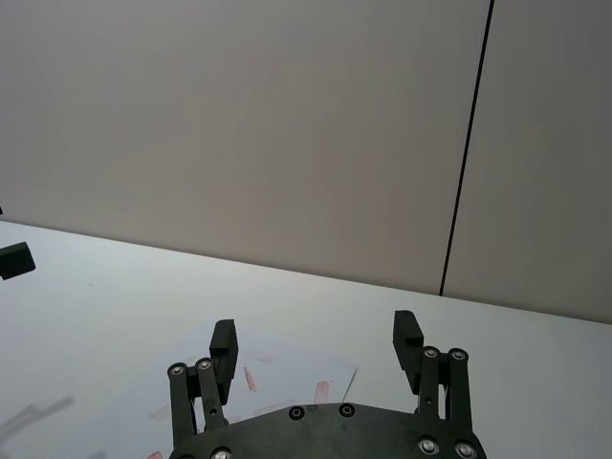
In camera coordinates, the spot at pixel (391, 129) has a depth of 476 millimetres.
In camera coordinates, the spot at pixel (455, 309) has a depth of 509 millimetres.
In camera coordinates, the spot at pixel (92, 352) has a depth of 434 millimetres.
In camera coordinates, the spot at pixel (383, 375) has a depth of 408 millimetres.
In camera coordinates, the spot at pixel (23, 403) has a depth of 372 millimetres.
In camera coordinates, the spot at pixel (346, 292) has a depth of 551 millimetres.
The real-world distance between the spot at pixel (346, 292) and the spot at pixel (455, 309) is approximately 150 millimetres.
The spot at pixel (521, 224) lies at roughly 467 millimetres from the camera.
